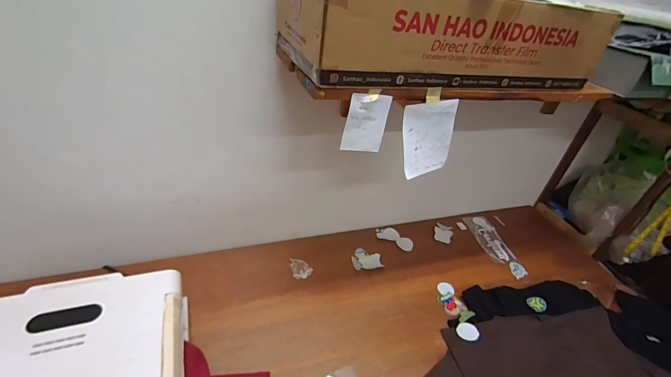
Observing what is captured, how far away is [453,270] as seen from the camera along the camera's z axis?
115.1 cm

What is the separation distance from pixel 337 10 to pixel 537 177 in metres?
1.35

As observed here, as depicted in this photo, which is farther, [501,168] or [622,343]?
[501,168]

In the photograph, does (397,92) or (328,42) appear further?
(397,92)

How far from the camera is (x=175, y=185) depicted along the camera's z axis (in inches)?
39.88

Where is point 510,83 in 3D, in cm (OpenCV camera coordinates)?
(34.7, -20.9, 66.1)

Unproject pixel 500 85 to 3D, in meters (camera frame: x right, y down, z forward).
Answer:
(0.324, -0.202, 0.654)

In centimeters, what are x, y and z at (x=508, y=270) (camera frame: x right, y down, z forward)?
(61.7, 29.3, 118.6)

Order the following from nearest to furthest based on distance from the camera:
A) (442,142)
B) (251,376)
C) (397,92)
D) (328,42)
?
(328,42) → (397,92) → (442,142) → (251,376)

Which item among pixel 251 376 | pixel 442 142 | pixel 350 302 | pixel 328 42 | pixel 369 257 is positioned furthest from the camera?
pixel 369 257

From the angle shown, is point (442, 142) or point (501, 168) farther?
point (501, 168)

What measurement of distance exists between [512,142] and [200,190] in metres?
1.24

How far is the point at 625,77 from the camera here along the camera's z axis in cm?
75.3

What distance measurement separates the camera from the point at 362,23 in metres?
0.49

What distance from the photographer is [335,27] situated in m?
0.48

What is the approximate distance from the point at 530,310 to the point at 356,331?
0.56 m

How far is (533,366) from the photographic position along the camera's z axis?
888mm

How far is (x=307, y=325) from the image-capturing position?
36.50 inches

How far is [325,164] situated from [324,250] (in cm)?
29.9

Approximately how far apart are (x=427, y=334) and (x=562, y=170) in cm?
102.0

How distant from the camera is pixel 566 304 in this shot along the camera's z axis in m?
1.05

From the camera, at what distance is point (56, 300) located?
691 mm

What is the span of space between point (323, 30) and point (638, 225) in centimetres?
136.7
